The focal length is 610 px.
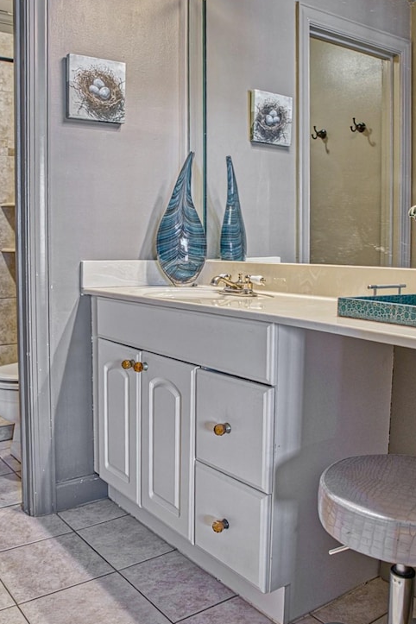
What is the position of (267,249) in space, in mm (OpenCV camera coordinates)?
(218, -230, 2265)

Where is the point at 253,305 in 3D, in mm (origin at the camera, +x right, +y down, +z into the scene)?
(127, -20, 1719)

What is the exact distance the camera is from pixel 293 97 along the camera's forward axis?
211 cm

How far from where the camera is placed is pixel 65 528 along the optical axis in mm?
2120

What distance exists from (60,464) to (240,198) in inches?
48.0

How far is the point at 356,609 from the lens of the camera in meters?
1.65

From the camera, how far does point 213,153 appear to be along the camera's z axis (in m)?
2.46

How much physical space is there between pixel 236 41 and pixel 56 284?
1.16m

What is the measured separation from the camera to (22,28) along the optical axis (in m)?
2.07

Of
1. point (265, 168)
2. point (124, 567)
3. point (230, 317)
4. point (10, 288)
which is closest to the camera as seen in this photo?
point (230, 317)

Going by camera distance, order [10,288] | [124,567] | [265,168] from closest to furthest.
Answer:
[124,567]
[265,168]
[10,288]

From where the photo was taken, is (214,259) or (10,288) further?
(10,288)

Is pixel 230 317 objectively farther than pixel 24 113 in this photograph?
No

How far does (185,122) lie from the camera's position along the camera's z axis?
247cm

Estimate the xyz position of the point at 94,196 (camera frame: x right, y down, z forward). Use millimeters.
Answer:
(-419, -427, 2254)

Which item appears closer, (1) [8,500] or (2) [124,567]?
(2) [124,567]

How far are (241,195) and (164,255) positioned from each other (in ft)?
1.26

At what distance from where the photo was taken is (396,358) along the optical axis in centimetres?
172

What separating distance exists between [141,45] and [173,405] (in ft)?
4.61

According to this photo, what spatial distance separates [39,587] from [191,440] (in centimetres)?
60

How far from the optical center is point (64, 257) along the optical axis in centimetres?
221

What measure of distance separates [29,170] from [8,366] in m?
1.18

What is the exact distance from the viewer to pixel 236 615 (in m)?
1.62
